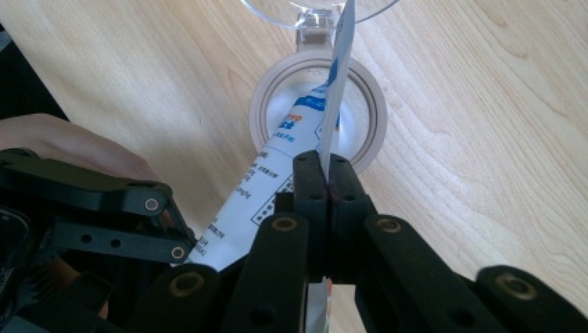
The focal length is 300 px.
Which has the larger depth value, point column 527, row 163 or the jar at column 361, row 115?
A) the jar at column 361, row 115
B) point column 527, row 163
B
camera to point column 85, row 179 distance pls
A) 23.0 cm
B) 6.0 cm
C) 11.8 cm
C
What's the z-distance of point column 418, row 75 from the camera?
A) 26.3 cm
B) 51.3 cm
A
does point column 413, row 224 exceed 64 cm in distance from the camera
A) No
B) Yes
A
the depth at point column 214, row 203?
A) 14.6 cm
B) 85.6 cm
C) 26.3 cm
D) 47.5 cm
C
